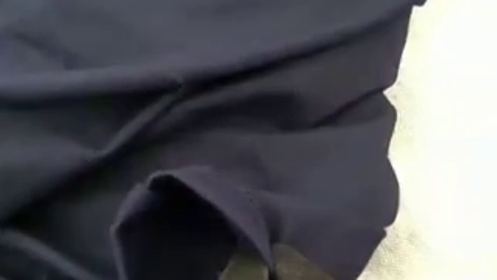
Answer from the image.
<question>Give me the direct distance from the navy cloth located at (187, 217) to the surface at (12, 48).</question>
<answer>0.079 meters</answer>
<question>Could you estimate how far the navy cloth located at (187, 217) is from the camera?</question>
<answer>0.108 meters</answer>
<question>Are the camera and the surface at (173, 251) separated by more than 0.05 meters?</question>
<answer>yes</answer>
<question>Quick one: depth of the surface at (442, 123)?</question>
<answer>0.171 meters</answer>
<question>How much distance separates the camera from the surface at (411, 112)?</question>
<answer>0.172 meters</answer>
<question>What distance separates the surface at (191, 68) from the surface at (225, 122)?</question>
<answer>0.017 meters</answer>
